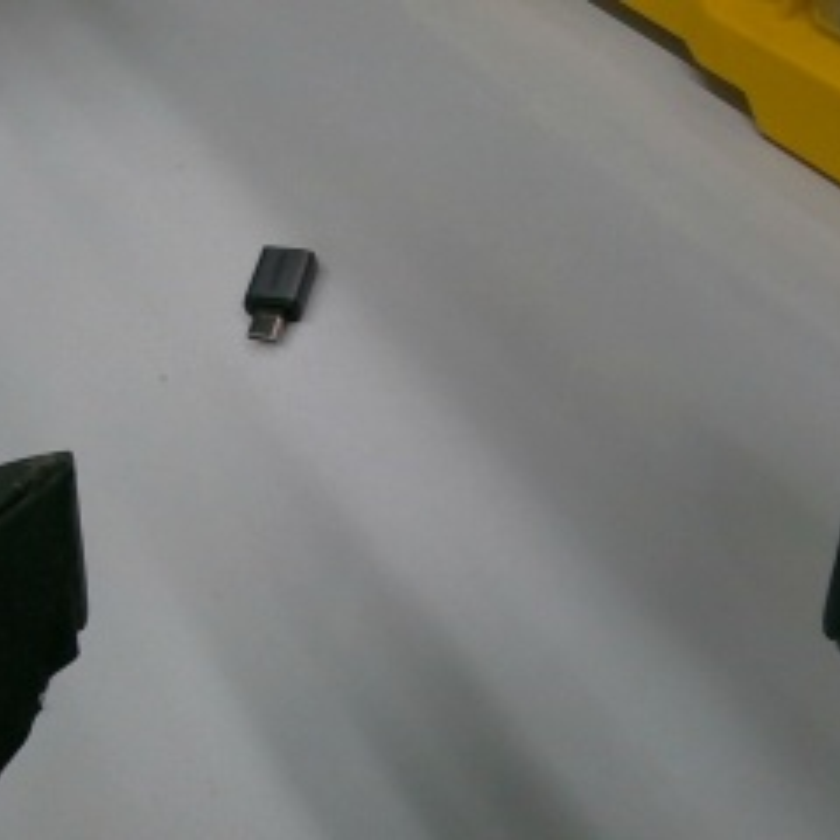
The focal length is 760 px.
<question>Check whether the width of the small dark grey USB adapter is under 1 inch.</question>
<answer>Yes</answer>
<question>Need depth of the small dark grey USB adapter from the camera. Give it in inches.</question>
<answer>Depth: 7.5 inches.</answer>
